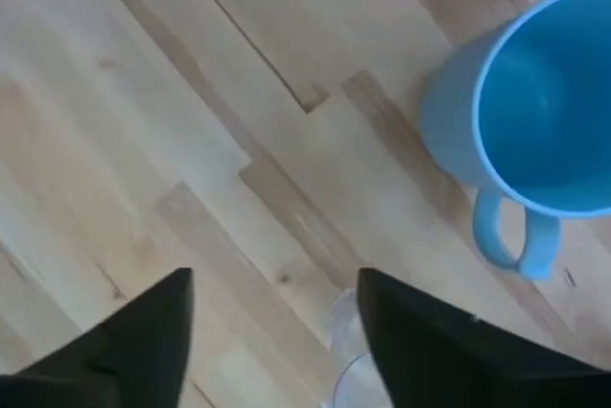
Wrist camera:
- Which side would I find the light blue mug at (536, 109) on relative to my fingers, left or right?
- Right.
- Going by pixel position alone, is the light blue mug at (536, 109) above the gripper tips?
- Yes.
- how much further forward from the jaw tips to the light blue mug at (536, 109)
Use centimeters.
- 14.2 centimeters.
